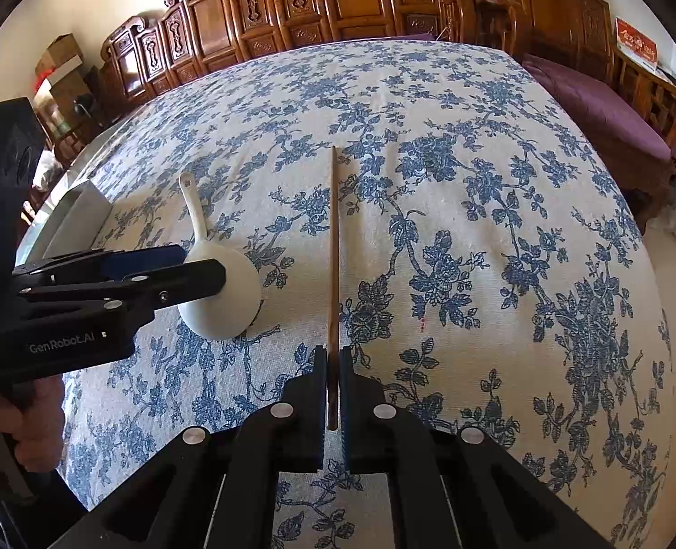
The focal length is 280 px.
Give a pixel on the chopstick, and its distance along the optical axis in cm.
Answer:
(332, 253), 16.2 cm

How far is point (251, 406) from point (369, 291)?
0.284 feet

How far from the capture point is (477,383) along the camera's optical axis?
113 mm

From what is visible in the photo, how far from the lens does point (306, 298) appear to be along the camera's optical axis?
0.503 ft

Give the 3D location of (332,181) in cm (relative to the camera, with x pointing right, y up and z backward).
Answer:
(-0.4, 6.7, -19.6)

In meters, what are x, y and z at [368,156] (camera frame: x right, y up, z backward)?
(0.025, 0.094, -0.210)

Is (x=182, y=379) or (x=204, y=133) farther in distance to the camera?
(x=204, y=133)

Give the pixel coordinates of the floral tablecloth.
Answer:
(471,160)

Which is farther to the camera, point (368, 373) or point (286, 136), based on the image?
point (286, 136)

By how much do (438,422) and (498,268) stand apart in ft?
0.294

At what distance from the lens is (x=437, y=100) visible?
0.249 metres

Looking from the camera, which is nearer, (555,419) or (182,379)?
(555,419)

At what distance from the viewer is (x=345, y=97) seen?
10.96 inches

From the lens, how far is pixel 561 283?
0.127m

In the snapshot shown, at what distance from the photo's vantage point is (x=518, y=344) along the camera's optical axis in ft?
0.385

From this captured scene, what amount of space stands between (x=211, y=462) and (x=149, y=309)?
0.071 metres

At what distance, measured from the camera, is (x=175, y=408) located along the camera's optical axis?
5.16 inches

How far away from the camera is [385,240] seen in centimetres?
16.4

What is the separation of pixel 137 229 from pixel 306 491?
0.273m
